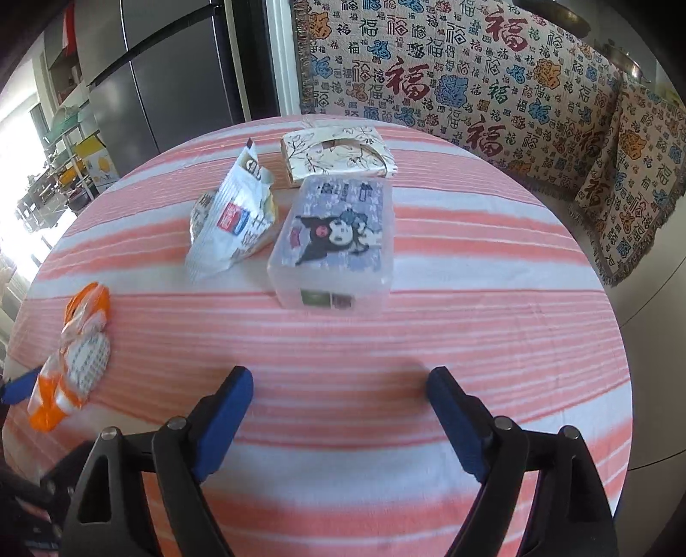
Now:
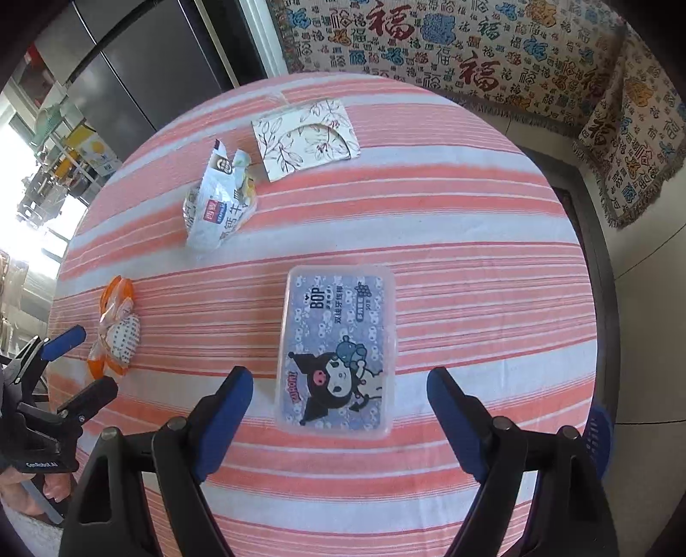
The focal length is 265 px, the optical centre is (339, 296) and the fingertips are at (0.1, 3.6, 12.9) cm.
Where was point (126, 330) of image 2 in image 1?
[91, 350]
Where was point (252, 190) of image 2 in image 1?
[276, 210]
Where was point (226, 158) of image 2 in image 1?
[256, 162]
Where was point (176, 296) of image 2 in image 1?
[161, 322]
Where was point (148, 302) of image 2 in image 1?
[125, 324]
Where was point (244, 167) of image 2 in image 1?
[268, 185]
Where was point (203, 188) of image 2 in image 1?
[224, 189]
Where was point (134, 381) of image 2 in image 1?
[93, 420]
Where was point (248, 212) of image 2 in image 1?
[270, 234]
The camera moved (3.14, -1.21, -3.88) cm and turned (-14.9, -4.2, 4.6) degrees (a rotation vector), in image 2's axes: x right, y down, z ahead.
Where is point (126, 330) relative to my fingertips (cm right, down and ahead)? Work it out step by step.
Match in image 1: (91, 350)
Lens distortion: too large to triangulate
Estimated depth: about 15.5 cm
Right of the camera: about -16.5 cm
Down from the camera: about 2.6 cm
From the fingertips = (right, down, depth) - fingertips = (-16.5, 2.6, 15.5) - (0.1, 3.6, 12.9) = (-16.6, -1.0, 2.6) cm
Between the fingers? no
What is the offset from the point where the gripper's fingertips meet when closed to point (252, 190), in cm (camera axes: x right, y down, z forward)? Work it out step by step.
Match in image 1: (276, 210)
Lens distortion: too large to triangulate
Estimated depth: about 18.7 cm
Right of the camera: about -6.7 cm
Down from the camera: about -8.3 cm
From the fingertips = (right, down, depth) - fingertips = (-6.7, -8.3, 18.7) - (0.1, 3.6, 12.9) = (-6.8, -11.9, 5.8) cm
Between the fingers? no
